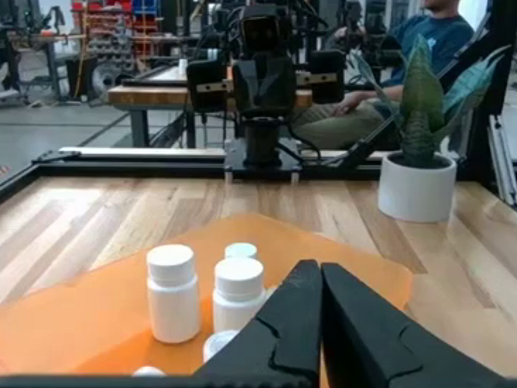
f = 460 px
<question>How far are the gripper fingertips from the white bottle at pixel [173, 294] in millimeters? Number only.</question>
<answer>268</answer>
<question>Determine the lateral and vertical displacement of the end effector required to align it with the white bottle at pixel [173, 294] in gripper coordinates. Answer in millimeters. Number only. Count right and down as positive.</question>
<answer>(-96, 130)</answer>
